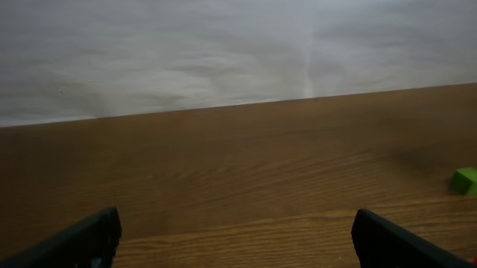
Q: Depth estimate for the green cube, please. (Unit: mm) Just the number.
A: 327
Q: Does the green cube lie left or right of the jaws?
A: right
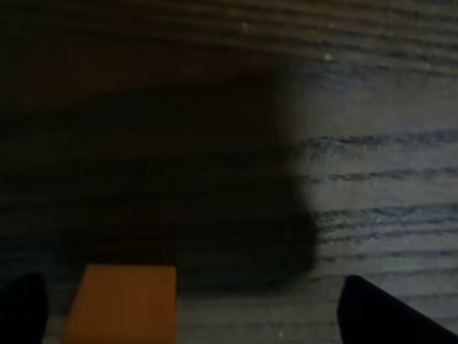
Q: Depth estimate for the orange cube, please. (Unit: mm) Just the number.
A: 90
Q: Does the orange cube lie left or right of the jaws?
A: left
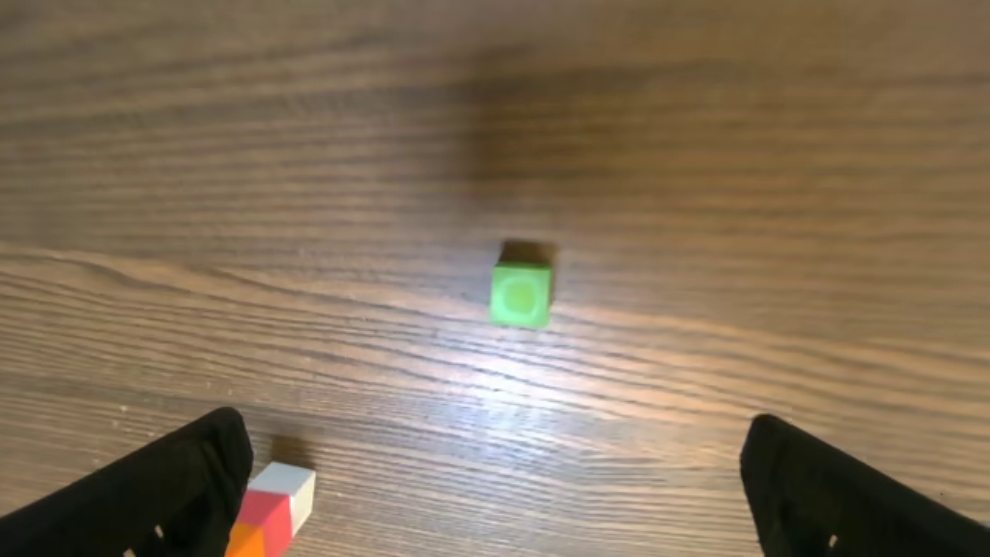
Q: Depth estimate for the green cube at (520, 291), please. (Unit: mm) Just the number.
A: 220
